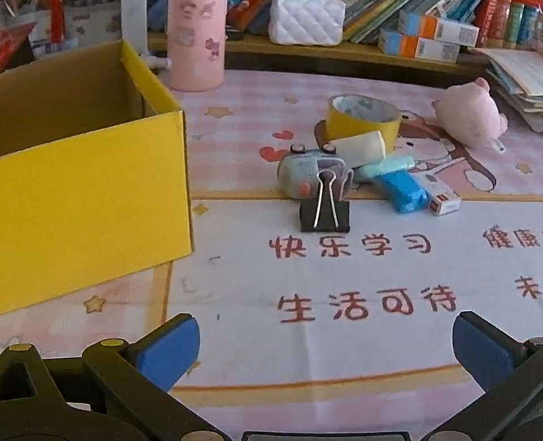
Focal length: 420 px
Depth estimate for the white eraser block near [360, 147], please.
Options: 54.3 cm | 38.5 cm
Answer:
38.5 cm
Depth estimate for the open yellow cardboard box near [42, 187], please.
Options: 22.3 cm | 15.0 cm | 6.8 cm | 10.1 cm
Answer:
22.3 cm
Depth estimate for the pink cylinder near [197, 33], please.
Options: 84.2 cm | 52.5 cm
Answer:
52.5 cm
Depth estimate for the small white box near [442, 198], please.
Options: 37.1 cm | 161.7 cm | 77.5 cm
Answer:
37.1 cm
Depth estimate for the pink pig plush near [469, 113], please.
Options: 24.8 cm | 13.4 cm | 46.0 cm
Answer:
46.0 cm
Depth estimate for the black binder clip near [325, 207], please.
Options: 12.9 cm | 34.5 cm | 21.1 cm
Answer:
34.5 cm
